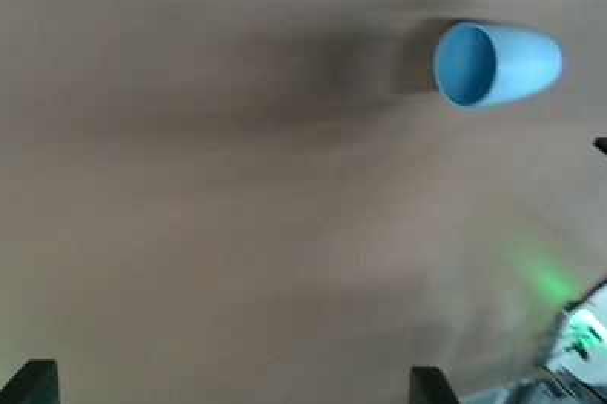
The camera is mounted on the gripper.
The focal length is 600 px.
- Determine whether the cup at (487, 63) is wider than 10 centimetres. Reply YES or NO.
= NO
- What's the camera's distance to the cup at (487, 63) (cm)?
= 55.4
